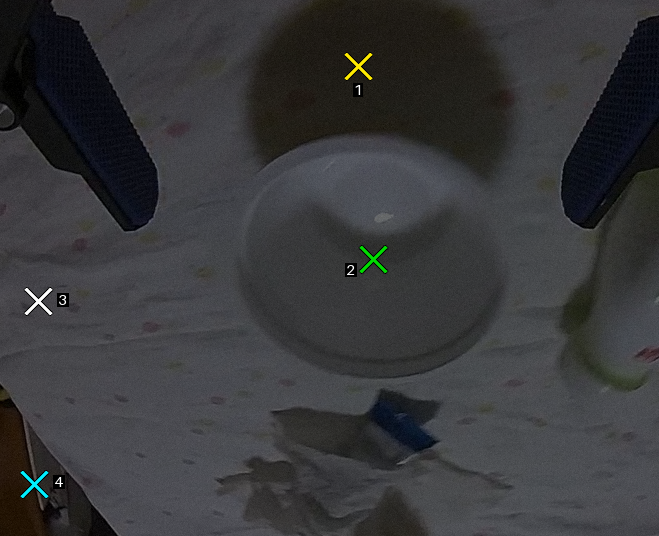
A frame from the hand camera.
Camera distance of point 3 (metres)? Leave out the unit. 0.258
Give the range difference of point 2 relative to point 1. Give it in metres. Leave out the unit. 0.045
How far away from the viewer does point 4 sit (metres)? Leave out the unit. 0.874
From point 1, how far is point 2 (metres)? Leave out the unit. 0.081
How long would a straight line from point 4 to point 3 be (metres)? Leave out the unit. 0.891
